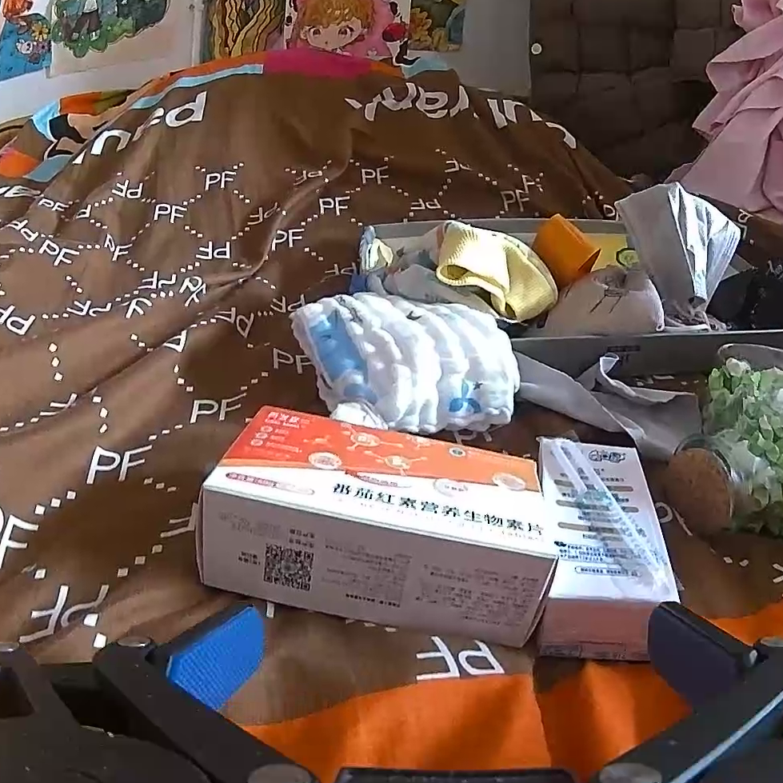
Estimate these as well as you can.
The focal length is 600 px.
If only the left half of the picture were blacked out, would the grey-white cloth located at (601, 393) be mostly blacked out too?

No

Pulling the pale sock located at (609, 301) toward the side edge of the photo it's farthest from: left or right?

Left

